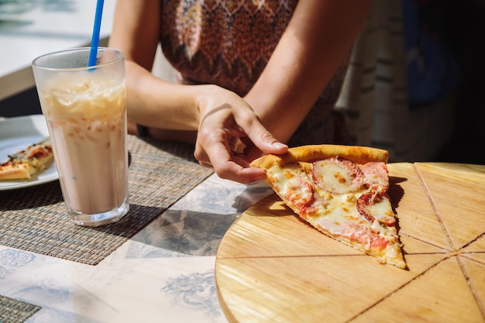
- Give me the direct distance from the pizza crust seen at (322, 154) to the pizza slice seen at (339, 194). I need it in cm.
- 5.1 centimeters
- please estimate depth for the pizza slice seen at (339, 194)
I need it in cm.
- 68.4 centimeters
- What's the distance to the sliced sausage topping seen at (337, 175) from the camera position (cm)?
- 70.1 centimeters
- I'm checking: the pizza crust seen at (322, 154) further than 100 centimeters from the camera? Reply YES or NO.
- NO
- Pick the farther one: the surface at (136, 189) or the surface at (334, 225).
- The surface at (136, 189)
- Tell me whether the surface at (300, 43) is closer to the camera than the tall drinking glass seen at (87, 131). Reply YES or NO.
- NO
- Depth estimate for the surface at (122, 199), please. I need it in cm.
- 69.1 centimeters
